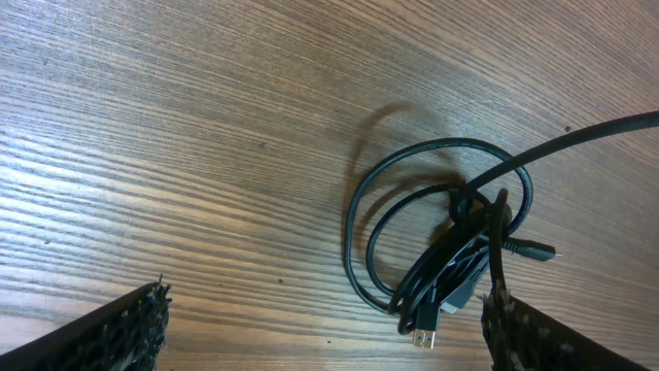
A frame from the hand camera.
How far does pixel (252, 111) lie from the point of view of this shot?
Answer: around 195 millimetres
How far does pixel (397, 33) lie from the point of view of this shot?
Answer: around 198 millimetres
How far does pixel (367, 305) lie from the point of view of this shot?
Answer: around 293 millimetres
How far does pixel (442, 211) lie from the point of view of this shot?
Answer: around 268 millimetres
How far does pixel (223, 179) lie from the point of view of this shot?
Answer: around 208 millimetres
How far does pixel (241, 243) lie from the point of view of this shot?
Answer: around 232 millimetres
